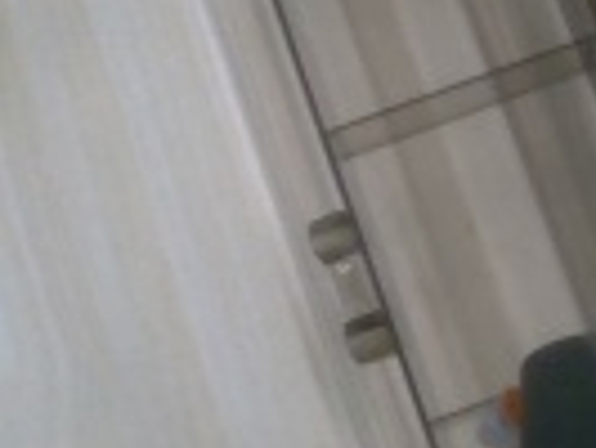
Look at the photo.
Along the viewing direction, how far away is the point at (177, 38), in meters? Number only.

0.294

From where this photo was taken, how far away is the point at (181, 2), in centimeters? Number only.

29.7

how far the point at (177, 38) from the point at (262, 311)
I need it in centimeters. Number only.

8.2

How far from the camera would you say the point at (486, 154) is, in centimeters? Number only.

27.1

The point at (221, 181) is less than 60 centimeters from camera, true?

yes

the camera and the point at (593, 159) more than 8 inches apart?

yes

